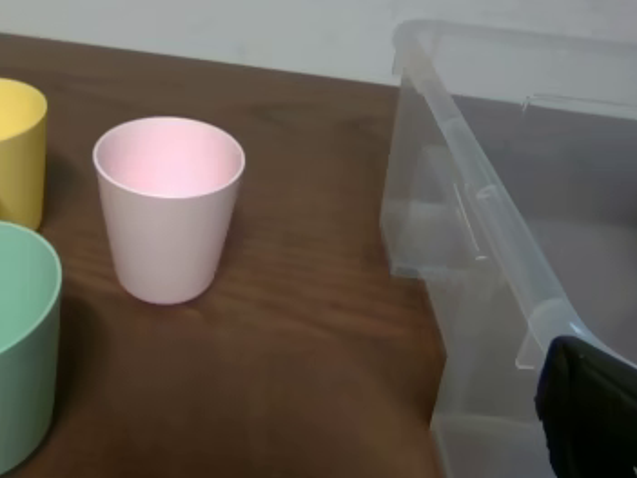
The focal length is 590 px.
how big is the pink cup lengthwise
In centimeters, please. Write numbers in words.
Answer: Ten centimetres.
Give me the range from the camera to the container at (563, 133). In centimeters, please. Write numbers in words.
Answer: Thirty-nine centimetres.
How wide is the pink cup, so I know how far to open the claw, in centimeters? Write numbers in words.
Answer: Seven centimetres.
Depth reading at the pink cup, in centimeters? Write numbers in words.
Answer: Thirty-four centimetres.
